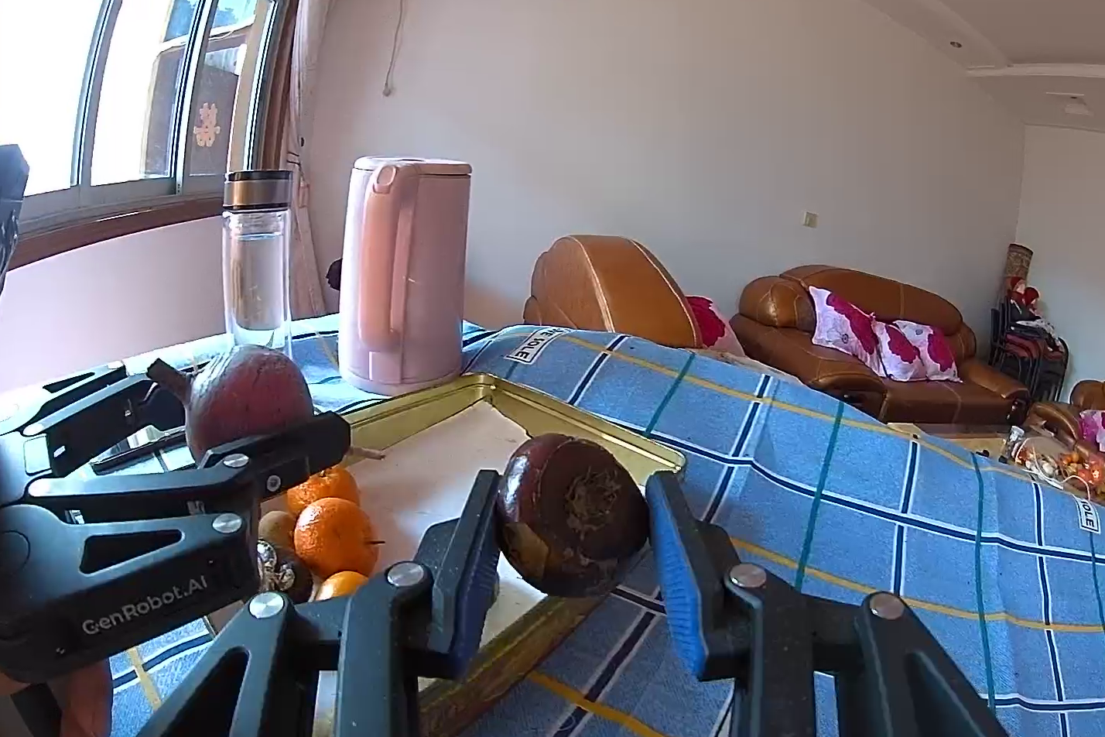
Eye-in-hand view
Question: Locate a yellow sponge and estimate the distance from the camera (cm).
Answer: no yellow sponge in view

